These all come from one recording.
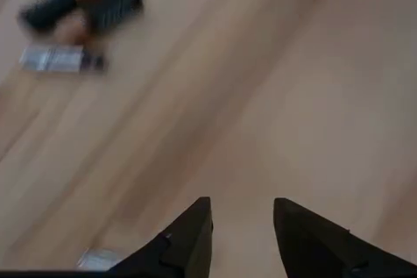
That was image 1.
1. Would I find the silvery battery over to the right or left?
left
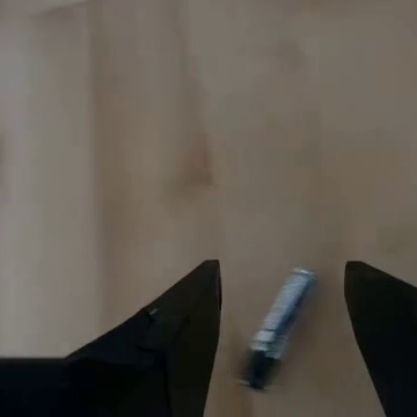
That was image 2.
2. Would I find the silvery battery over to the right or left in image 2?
right
